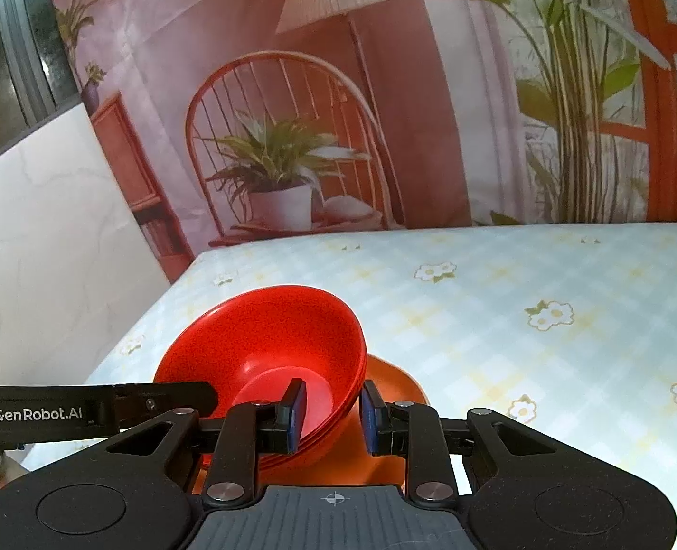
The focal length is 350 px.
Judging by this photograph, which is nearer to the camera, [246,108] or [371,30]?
[371,30]

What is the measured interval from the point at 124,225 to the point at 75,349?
43.4cm

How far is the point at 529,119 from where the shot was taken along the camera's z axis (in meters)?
0.40

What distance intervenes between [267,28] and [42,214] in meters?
0.85

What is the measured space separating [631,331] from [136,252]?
120.5cm

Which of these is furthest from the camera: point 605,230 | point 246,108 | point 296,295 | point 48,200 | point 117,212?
point 117,212

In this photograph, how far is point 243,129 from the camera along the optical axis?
589 mm

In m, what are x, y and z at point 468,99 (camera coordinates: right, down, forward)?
(0.177, -0.242, 0.421)

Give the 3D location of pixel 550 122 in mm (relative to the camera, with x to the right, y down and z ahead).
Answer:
(283, -211, 385)

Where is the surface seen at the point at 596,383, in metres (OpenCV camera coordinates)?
(0.188, 0.074, 0.199)

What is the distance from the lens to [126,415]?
163 mm

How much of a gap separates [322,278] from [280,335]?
0.24 meters

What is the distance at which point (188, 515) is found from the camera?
45mm

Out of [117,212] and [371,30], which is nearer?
[371,30]

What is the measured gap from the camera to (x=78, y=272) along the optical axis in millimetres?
889

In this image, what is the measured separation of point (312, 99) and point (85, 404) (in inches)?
20.02

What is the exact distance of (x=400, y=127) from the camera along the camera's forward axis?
487mm

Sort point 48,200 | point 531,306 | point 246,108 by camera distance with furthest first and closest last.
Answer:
point 48,200 → point 246,108 → point 531,306

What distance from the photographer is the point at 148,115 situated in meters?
0.65

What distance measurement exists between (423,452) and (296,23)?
56.4 centimetres

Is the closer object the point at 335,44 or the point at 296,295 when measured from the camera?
the point at 296,295

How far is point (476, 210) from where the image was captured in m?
0.52

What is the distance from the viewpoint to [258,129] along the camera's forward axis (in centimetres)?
57.9
